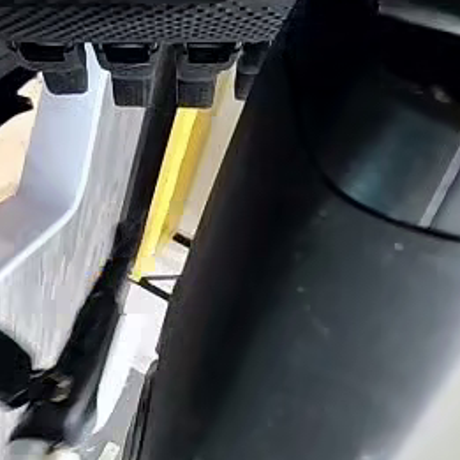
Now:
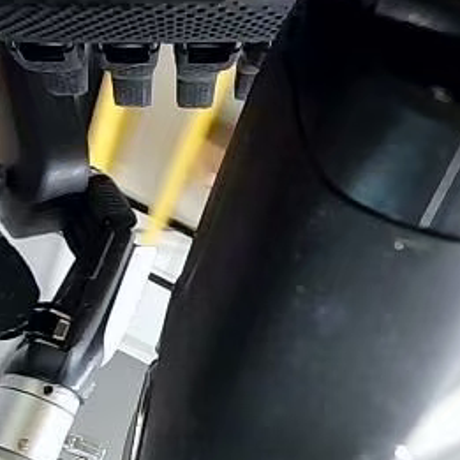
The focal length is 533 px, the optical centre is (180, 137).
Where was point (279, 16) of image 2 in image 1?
on the gripper
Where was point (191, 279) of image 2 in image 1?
on the gripper
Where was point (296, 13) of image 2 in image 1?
on the gripper
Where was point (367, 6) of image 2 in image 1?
on the gripper
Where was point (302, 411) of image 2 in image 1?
on the gripper
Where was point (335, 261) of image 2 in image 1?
on the gripper
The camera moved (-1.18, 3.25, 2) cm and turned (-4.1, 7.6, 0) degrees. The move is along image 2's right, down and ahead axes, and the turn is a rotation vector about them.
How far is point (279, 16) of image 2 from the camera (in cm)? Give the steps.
Match in image 1: it moves with the camera, so can't triangulate
Estimated depth ≈ 8.8 cm
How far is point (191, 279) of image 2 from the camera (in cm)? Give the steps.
Match in image 1: it moves with the camera, so can't triangulate
Estimated depth ≈ 8.4 cm
